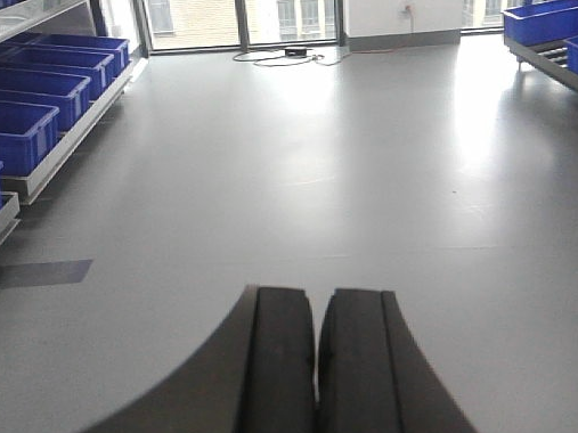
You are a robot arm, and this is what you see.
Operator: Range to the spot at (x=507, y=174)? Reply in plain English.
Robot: It's 2.24 meters away.
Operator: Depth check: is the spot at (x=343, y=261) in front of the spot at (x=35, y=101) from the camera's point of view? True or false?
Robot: true
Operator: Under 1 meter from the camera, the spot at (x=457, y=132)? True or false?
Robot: false
